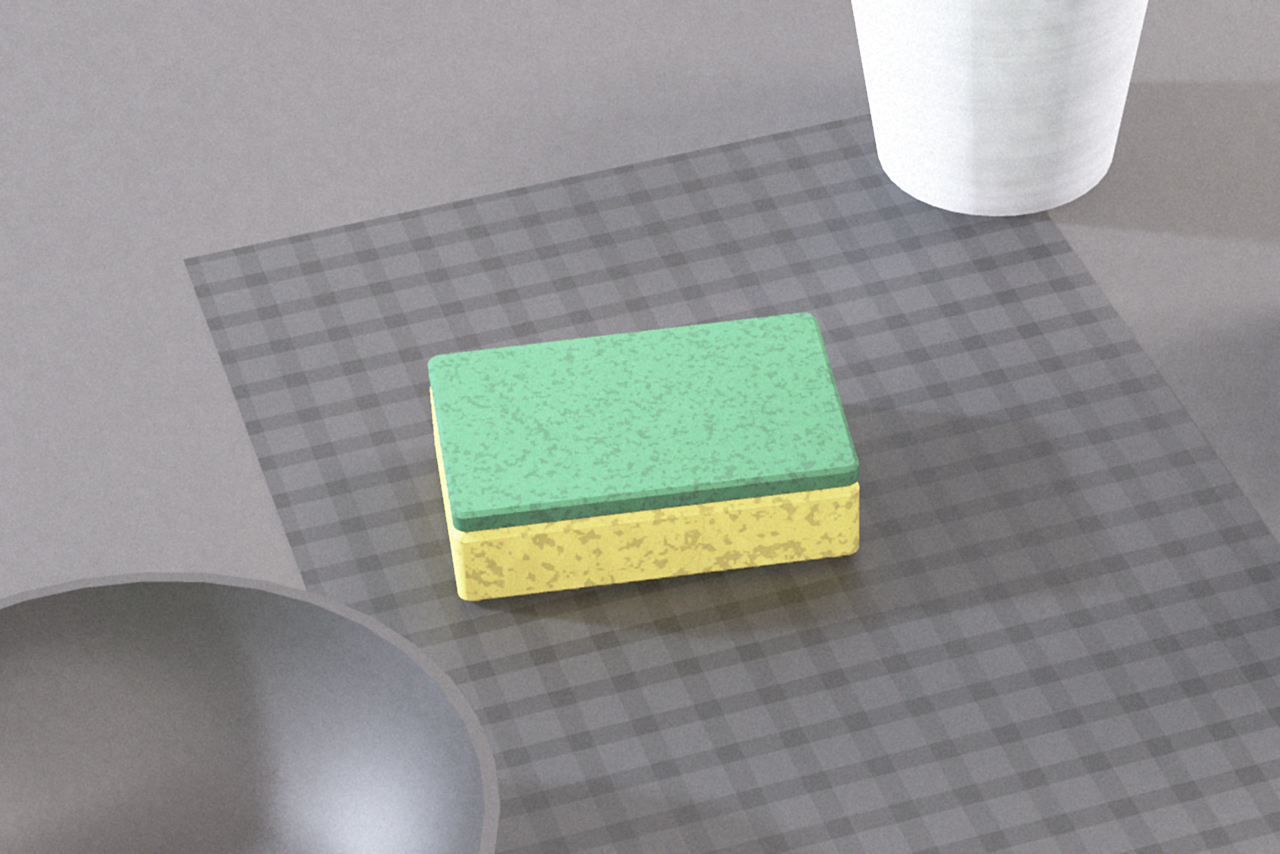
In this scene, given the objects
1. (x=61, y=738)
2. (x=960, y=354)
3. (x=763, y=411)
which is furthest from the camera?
(x=960, y=354)

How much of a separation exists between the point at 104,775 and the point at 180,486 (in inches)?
4.28

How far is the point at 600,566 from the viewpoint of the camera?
84.4cm

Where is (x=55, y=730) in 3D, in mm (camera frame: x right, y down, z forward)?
(-124, 65, 794)

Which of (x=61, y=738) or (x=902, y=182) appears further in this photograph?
(x=902, y=182)

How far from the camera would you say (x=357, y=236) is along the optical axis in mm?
960

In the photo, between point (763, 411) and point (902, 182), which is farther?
point (902, 182)

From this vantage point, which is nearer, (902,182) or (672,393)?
(672,393)

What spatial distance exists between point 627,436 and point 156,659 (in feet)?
0.402

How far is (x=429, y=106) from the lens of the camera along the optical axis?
100.5 cm

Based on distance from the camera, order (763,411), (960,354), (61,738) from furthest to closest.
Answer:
(960,354) → (763,411) → (61,738)

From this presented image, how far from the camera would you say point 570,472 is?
0.839 m

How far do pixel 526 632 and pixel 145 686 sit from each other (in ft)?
0.298

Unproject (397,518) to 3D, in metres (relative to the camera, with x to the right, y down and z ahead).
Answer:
(-0.057, 0.021, 0.871)

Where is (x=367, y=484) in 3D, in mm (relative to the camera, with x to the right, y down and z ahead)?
(-64, 14, 882)

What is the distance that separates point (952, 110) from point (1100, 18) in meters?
0.044

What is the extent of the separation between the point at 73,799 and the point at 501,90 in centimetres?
29.0

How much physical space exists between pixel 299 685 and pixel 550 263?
0.191m

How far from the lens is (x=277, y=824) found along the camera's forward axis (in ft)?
2.576

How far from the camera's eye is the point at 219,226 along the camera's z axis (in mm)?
966

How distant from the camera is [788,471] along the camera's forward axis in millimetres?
836

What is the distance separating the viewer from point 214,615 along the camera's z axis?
79.3 centimetres

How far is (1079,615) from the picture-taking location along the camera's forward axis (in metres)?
0.836
